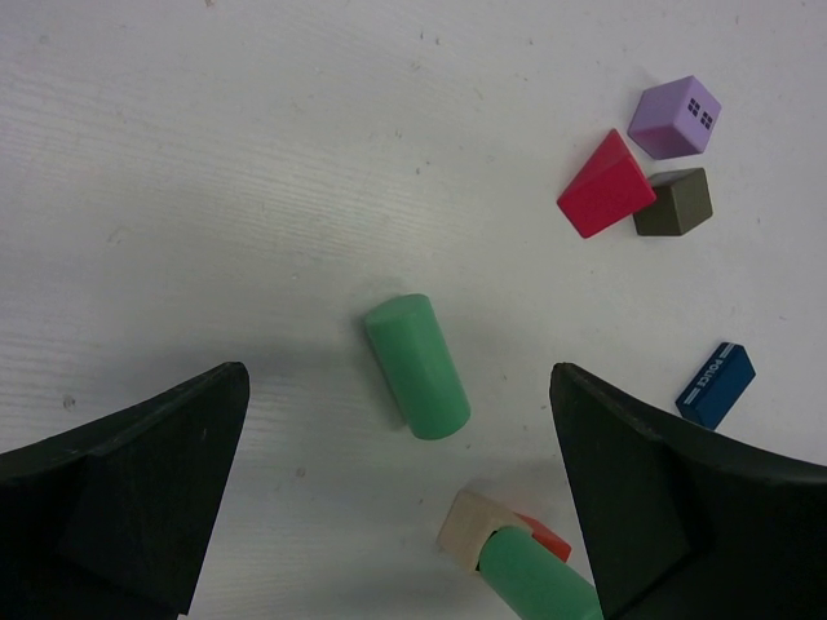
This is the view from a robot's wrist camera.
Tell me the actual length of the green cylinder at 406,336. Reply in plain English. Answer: 2.5 inches.
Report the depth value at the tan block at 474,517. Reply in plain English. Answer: Roughly 9.5 inches.
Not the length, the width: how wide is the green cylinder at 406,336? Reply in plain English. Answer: Maybe 1.1 inches.
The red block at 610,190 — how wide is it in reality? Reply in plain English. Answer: 1.6 inches
